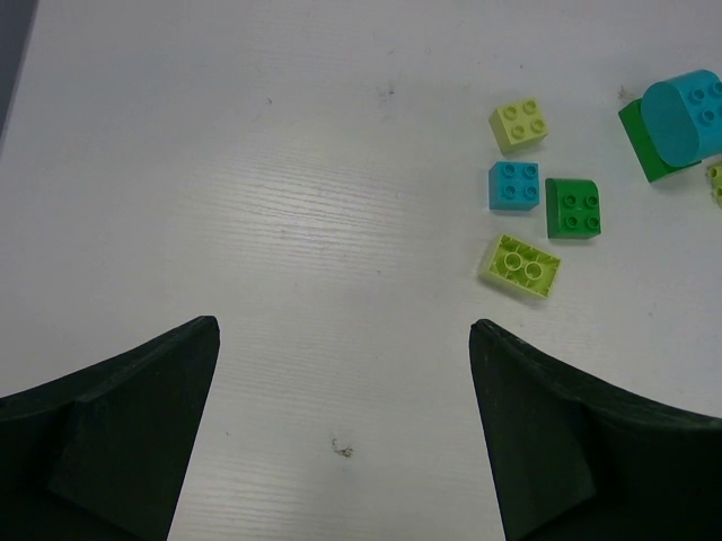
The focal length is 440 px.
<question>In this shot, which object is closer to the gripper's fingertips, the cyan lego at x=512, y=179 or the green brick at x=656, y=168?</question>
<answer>cyan lego</answer>
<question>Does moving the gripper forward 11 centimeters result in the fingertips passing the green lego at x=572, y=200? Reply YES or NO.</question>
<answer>NO</answer>
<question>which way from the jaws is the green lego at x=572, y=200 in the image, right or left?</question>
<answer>right</answer>
